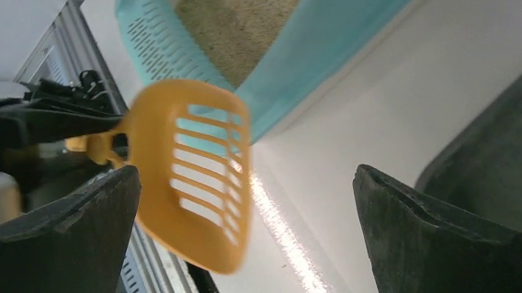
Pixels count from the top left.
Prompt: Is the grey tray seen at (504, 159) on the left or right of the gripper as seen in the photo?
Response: Right

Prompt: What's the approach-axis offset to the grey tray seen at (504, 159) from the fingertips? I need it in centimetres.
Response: 10.0 cm

